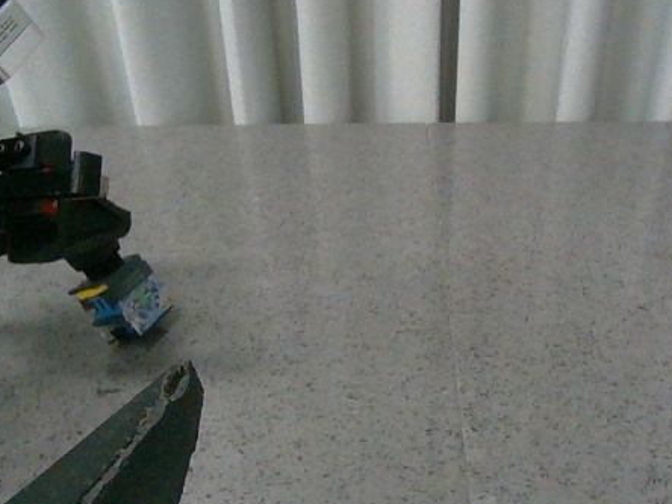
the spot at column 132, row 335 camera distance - 0.364 m
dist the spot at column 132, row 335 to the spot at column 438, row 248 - 0.219 m
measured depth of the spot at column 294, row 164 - 0.601 m
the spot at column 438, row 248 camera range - 0.447 m
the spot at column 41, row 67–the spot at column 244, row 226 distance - 0.408 m
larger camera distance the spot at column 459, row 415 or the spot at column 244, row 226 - The spot at column 244, row 226
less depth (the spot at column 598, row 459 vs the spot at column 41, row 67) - The spot at column 598, row 459
